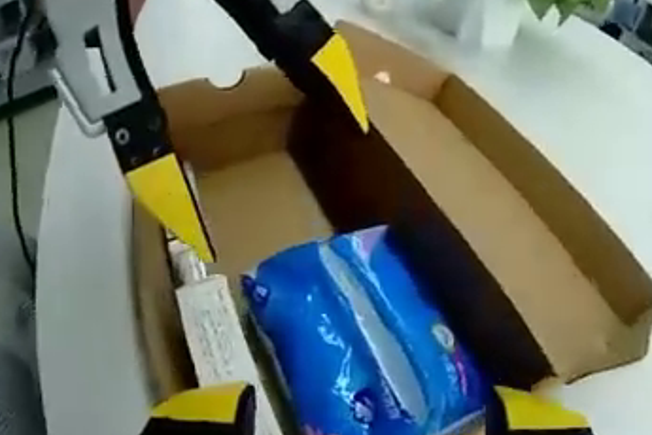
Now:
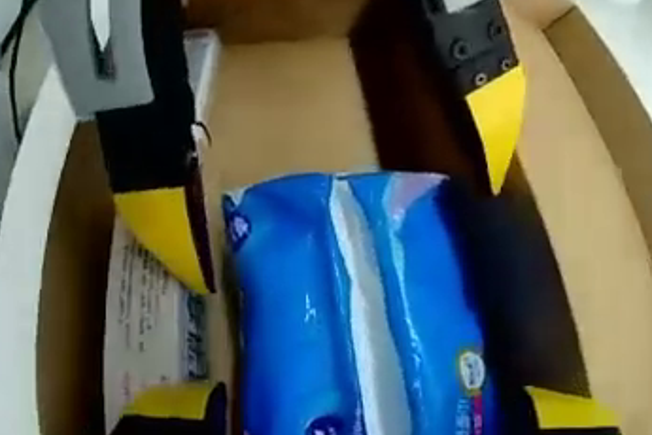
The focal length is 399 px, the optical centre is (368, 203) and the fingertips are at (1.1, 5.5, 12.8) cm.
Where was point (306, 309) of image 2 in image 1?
[326, 329]
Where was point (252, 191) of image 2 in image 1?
[263, 266]
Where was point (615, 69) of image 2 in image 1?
[494, 114]
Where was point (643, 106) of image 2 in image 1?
[524, 138]
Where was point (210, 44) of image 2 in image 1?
[188, 173]
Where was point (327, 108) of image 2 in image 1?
[291, 202]
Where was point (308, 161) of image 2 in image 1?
[294, 238]
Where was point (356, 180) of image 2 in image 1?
[331, 241]
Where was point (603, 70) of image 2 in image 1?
[486, 120]
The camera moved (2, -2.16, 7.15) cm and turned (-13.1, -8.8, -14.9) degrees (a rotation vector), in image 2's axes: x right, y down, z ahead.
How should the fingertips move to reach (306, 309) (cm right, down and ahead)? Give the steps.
Same point in image 1: (326, 329)
Lens distortion: small
With the camera's turn undone = (326, 329) rotated by (13.1, 8.8, 14.9) degrees = (370, 228)
Shift in y = 228 − 309 = -81 px
Pixels from centre = 228 − 203 = 25 px
Depth = (focal length × move down − pixels from centre × move ahead) / shift = (399 × (-2.16) − 25 × 7.15) / (-81) = (-861.84 − 178.75) / (-81) = -1040.59 / (-81) = 12.8 cm
Right of the camera = (x − centre x) × depth / focal length = (306 − 368) × 12.8 / 399 = -2.0 cm
Down from the camera = (y − centre y) × depth / focal length = (309 − 203) × 12.8 / 399 = 3.4 cm
From the fingertips = (right, down, depth) − fingertips = (-2.0, 3.4, 12.8) − (1.1, 5.5, 12.8) = (-3.1, -2.1, 0.0) cm
Between the fingers? no
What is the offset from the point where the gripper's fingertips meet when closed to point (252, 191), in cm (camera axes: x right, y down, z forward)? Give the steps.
Same point in image 1: (263, 266)
Lens distortion: small
With the camera's turn undone = (263, 266) rotated by (13.1, 8.8, 14.9) degrees = (326, 154)
Shift in x = 326 − 252 = 74 px
Pixels from centre = 326 − 368 = -42 px
Depth = (focal length × move right − pixels from centre × move ahead) / shift = (399 × 2 − (-42) × 7.15) / 74 = (798 − (-300.3)) / 74 = 1098.3 / 74 = 14.8 cm
Right of the camera ≈ -4.5 cm
Down from the camera ≈ -0.4 cm
From the fingertips = (right, down, depth) − fingertips = (-4.5, -0.4, 14.8) − (1.1, 5.5, 12.8) = (-5.6, -5.9, 2.0) cm
Between the fingers? no
